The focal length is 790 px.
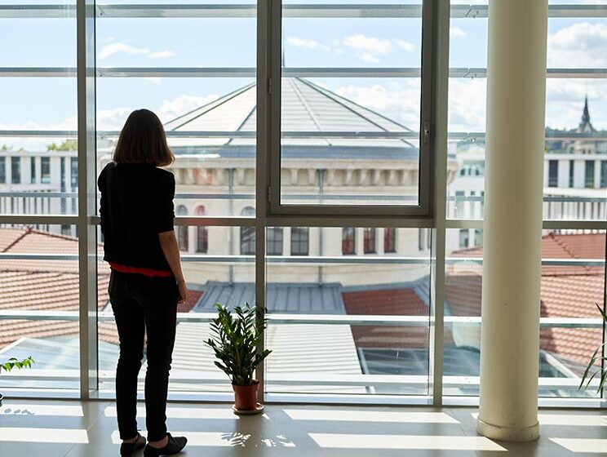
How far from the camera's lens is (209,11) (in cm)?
454

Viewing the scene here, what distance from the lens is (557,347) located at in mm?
4641

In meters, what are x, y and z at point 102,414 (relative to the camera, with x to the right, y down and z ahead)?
(-1.08, 1.00, 4.27)

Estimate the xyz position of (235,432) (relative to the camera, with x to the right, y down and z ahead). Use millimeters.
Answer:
(-342, 1026, 3986)

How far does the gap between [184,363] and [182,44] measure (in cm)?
186

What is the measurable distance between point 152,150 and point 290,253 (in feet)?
4.47

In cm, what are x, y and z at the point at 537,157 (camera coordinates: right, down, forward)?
(115, -35, 390)

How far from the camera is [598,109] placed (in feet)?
15.0

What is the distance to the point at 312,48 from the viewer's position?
453 centimetres

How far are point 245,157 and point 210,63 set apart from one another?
0.58 m

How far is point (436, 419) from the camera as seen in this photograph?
426 cm

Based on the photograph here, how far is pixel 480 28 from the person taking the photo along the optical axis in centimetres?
448

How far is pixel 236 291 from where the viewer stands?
4.63 m

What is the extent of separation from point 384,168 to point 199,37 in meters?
1.31

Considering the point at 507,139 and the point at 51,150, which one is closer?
the point at 507,139

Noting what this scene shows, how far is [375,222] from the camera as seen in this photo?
4.56 m

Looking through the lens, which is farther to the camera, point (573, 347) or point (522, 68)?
point (573, 347)

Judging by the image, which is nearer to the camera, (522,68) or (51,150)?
(522,68)

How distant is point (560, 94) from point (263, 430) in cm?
251

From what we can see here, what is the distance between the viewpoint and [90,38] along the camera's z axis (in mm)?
4531

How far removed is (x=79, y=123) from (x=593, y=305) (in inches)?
124
